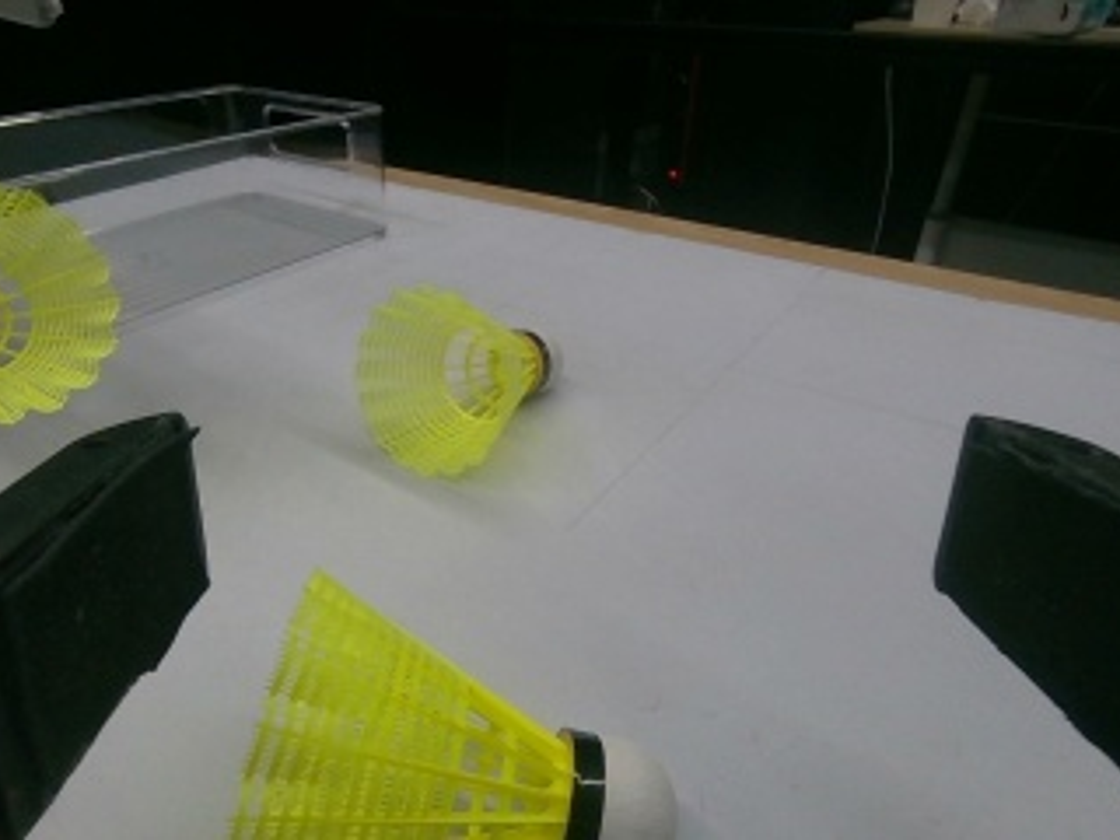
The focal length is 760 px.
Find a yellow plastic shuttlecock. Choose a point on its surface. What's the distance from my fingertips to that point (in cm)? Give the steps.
Where the fingertips would meet: pixel (560, 445), depth ≈ 11.0 cm
Yellow plastic shuttlecock: pixel (453, 365), depth ≈ 30.4 cm
Forward = object depth - fingertip depth = 30.4 - 11.0 = 19.4 cm
Right of the fingertips ≈ -2.7 cm
Down from the fingertips ≈ -2.6 cm
Total distance = √(forward² + right² + down²) = √(19.4² + (-2.7)² + (-2.6)²) = 19.8 cm
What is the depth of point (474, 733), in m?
0.13
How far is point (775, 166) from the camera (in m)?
1.75
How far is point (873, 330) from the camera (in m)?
0.37
